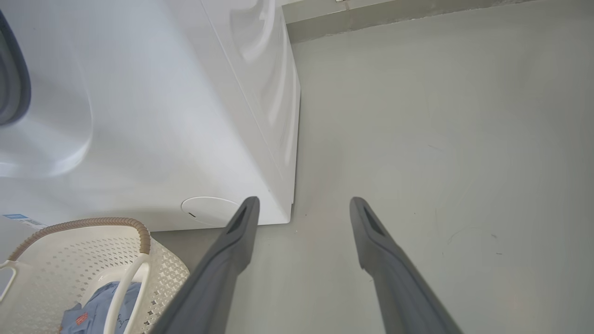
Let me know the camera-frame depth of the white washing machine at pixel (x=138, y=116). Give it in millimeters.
Approximately 200 millimeters

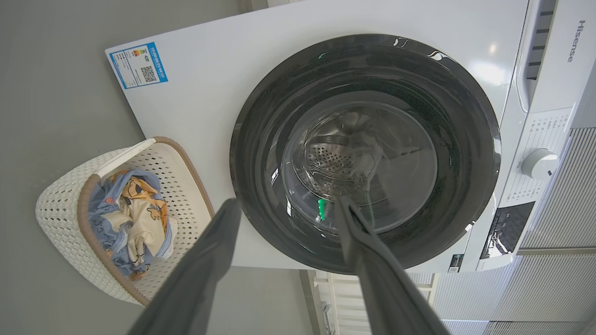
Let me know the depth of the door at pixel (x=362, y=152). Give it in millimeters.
Approximately 472 millimeters

